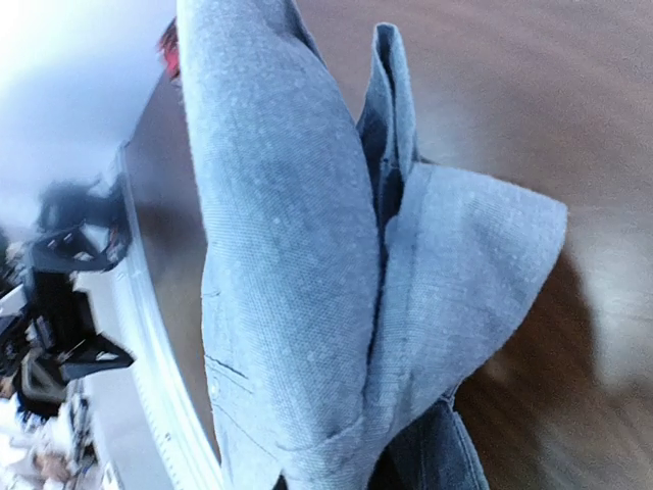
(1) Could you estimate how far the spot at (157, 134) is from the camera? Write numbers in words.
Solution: Four hundred sixty millimetres.
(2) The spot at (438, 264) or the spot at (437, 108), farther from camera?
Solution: The spot at (437, 108).
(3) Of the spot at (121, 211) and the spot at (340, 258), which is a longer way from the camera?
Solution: The spot at (121, 211).
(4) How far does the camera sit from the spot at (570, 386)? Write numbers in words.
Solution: One hundred twenty-four millimetres.
